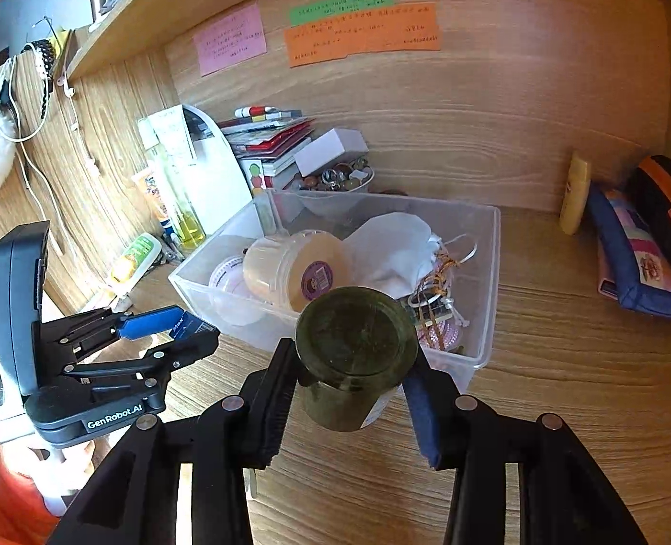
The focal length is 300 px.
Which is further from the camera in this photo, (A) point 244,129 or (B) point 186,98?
(B) point 186,98

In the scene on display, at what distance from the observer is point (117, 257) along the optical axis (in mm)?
404

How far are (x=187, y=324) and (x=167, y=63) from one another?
1.682 ft

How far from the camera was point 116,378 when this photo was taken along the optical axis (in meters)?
0.121

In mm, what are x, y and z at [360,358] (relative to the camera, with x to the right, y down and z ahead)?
(8, 27, 89)

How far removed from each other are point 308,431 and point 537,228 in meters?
0.339

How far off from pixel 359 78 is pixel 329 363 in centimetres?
36.7

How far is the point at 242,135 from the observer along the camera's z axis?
1.107 ft

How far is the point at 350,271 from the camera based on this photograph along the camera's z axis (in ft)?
0.712

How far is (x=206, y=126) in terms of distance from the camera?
0.296m

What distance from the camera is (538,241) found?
0.288 m

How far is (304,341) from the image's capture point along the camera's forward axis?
9.5 cm

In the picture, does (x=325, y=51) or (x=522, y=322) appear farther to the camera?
(x=325, y=51)

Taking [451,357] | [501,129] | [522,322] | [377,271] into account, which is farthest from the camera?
[501,129]

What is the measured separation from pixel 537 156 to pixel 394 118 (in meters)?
0.193

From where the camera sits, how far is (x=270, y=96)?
0.387 m

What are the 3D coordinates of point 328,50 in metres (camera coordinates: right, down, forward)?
(-0.012, -0.291, 0.310)
